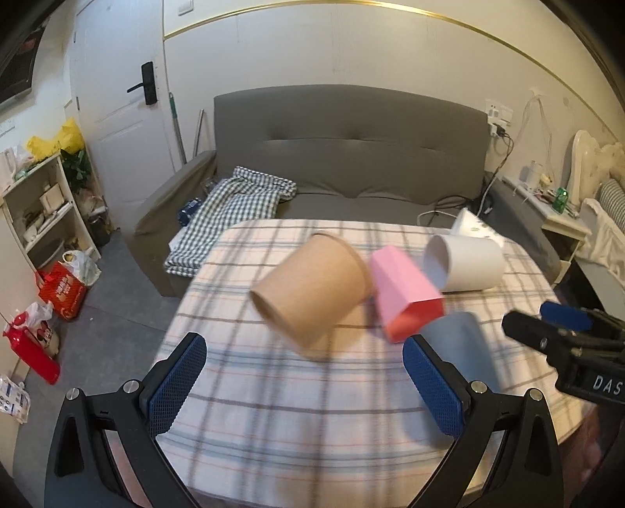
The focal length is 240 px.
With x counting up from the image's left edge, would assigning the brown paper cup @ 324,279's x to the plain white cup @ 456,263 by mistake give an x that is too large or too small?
too small
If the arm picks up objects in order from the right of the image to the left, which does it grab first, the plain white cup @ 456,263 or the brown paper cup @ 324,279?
the plain white cup
